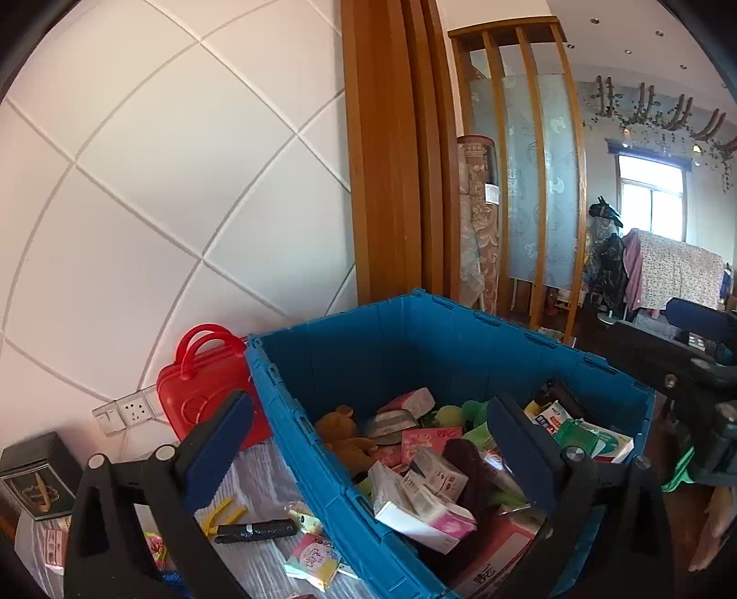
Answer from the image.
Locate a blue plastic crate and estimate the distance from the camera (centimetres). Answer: [415, 350], 68.9 centimetres
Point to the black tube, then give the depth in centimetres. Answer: [256, 530], 36.5 centimetres
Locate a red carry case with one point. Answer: [203, 387]
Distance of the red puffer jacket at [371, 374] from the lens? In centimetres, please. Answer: Red puffer jacket not found.
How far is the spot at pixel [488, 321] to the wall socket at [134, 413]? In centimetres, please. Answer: 83.9
